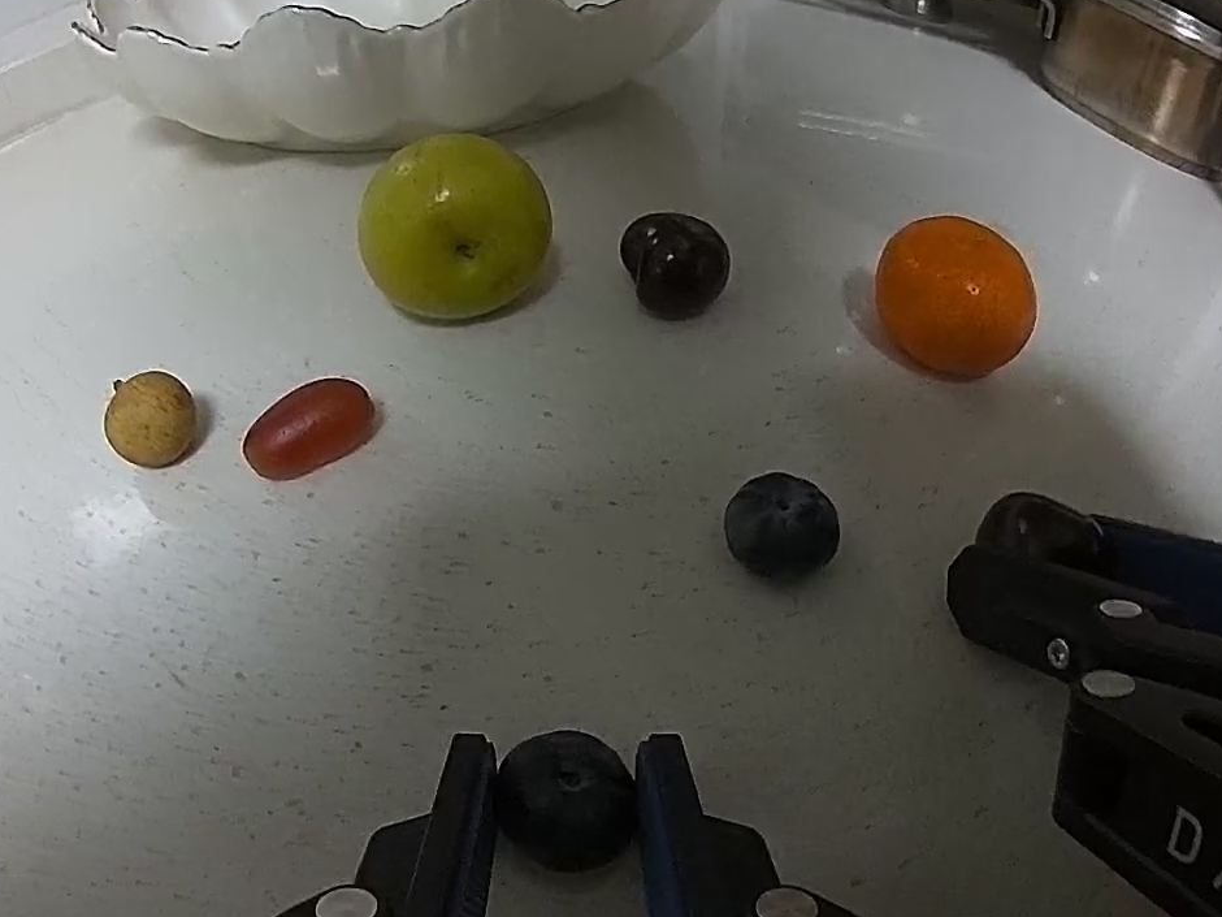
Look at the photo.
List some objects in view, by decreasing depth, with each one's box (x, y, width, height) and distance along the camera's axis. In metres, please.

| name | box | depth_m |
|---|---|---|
| green apple | [359, 133, 193, 187] | 0.173 |
| orange citrus fruit | [874, 215, 163, 164] | 0.172 |
| small brown longan | [104, 371, 94, 97] | 0.160 |

